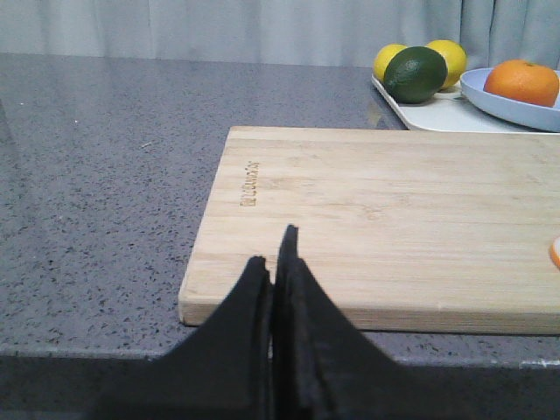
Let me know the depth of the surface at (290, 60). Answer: 30 inches from the camera.
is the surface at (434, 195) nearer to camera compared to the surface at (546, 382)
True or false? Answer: false
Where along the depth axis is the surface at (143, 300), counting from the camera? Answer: Maybe 8 inches.
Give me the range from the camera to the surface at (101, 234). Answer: Roughly 10 inches from the viewpoint.
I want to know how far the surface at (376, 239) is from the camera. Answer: Estimated at 10 inches.
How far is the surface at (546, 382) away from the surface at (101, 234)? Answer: My estimate is 10 inches.
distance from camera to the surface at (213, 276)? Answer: I'd say 8 inches.
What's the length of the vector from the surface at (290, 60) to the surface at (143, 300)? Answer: approx 24 inches
